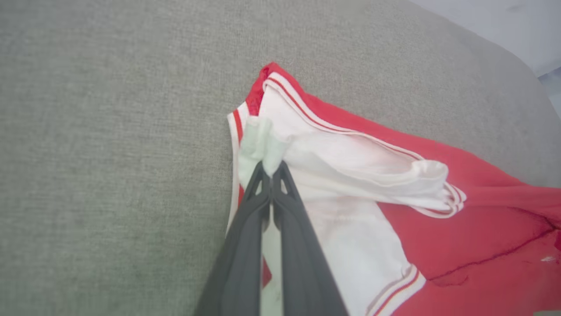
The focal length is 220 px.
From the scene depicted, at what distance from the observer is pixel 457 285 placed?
177 millimetres

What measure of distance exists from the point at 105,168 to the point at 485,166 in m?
0.342

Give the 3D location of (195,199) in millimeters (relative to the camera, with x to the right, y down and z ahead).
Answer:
(-53, 31, 137)

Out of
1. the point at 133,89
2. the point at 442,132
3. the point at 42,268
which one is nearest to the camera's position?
the point at 42,268

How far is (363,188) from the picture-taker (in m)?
0.163

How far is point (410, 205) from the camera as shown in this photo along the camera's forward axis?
18.4cm

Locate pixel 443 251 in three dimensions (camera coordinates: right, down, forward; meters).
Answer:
(0.145, 0.089, 0.184)

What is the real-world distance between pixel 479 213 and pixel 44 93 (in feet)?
1.247

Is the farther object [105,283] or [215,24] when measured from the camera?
[215,24]

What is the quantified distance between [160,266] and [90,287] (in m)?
0.035

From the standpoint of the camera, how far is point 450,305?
16.7cm

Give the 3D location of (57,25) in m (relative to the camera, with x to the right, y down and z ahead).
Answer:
(-0.160, -0.090, 0.145)

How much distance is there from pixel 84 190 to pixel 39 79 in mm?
81

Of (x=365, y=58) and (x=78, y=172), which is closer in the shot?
(x=78, y=172)

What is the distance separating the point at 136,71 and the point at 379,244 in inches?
8.53

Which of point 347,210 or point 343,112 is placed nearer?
point 347,210

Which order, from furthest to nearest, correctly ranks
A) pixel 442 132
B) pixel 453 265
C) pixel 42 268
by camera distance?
pixel 442 132, pixel 453 265, pixel 42 268

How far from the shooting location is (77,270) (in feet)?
0.357

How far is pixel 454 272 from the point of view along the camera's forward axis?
7.20 inches

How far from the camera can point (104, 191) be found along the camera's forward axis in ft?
0.403

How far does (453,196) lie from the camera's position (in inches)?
7.85

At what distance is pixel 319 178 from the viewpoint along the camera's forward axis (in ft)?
0.506

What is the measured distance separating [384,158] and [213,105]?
0.477ft
